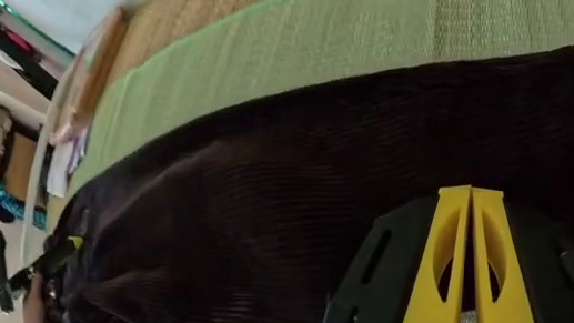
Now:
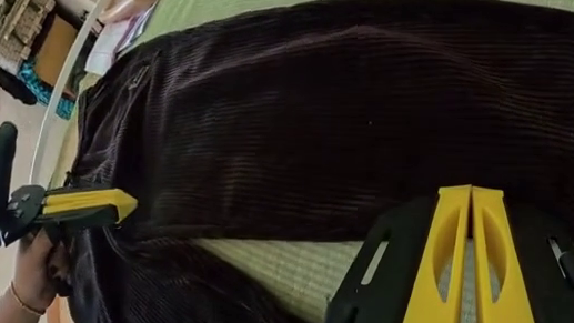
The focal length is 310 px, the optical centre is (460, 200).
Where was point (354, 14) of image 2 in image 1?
[215, 126]
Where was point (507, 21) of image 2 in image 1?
[329, 99]
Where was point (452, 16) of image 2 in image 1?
[284, 108]
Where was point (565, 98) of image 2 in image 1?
[383, 168]
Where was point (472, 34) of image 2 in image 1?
[300, 123]
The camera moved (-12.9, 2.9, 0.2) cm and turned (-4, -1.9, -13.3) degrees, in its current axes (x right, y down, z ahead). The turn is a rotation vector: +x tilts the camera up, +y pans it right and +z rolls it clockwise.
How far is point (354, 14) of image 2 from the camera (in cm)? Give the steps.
In image 1: (215, 126)
Lens distortion: too large to triangulate
Estimated depth ~ 28.0 cm
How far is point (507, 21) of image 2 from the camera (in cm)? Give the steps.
In image 1: (329, 99)
Lens distortion: too large to triangulate
Estimated depth ~ 25.7 cm
